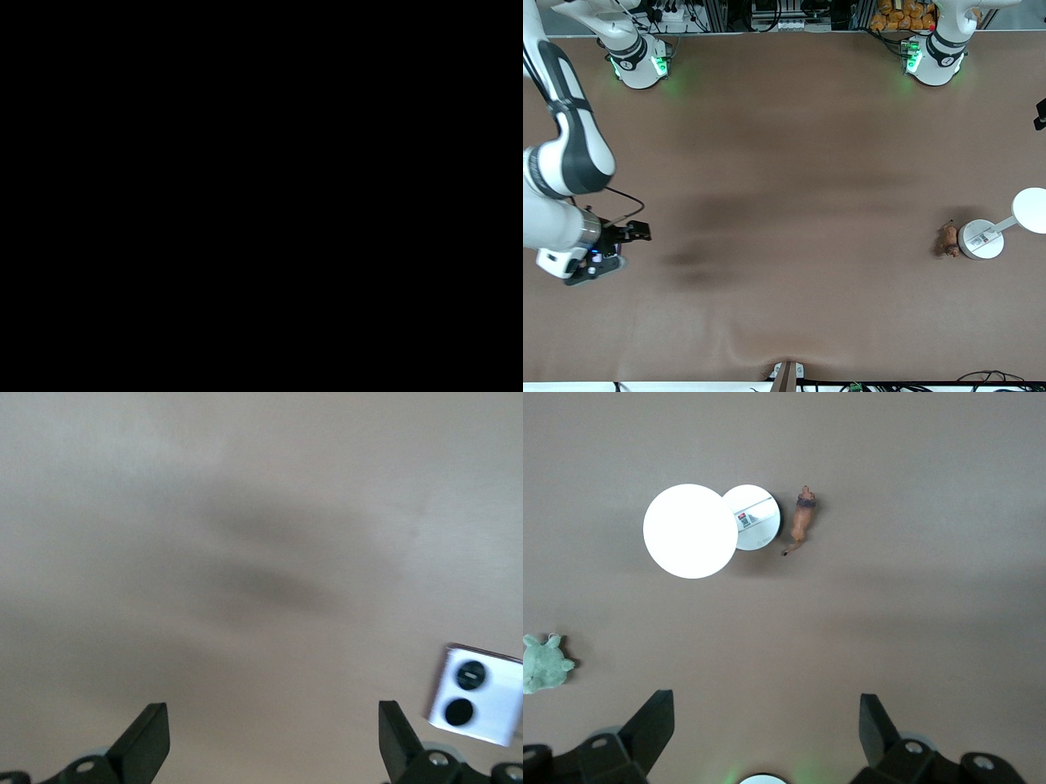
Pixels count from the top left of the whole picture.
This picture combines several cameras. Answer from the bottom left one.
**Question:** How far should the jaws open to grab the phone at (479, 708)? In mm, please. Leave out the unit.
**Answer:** 83

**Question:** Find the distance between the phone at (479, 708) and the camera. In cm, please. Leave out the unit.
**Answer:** 35.2

